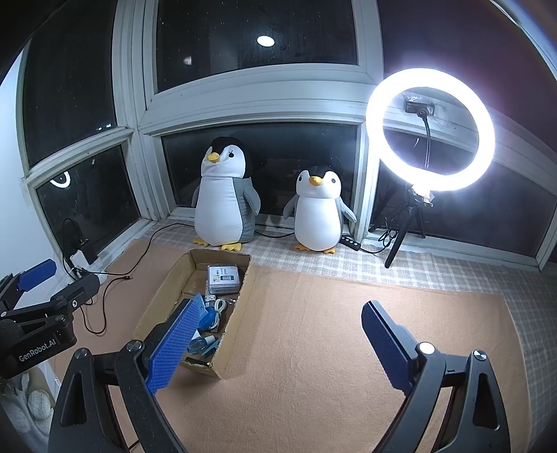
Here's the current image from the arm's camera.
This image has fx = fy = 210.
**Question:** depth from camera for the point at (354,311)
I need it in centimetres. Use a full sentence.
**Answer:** The distance between the camera and the point at (354,311) comes out to 39.8 cm.

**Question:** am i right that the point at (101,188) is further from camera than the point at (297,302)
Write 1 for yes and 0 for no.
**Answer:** 1

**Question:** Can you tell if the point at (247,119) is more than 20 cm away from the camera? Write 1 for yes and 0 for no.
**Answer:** 1

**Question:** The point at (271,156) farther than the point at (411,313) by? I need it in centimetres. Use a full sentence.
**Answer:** The distance from the camera to the point at (271,156) minus the distance to the point at (411,313) comes out to 19.7 cm.

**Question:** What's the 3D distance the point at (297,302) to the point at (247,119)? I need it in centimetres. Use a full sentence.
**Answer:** The segment joining the point at (297,302) and the point at (247,119) has a length of 45.5 cm.

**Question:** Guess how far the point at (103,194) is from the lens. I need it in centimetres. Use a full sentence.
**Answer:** Relative to the camera, the point at (103,194) sits at a depth of 53.4 cm.

